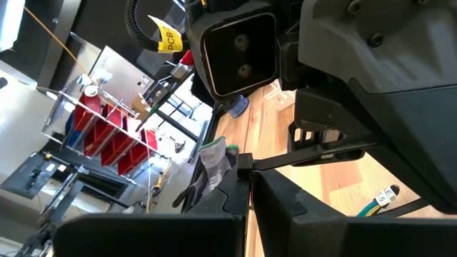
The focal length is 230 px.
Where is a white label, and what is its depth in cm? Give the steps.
Location: (386, 196)
Opposite edges: (377, 202), (392, 192)
Size in the image = √((392 − 377)² + (202 − 192)²) = 18 px
Actual size ≈ 1.8 cm
Distance = focal length × actual size ÷ size in the image = 230 × 1.8 ÷ 18 = 23.0 cm
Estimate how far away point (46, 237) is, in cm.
257.5
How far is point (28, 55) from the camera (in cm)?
326.1
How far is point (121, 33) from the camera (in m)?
3.19
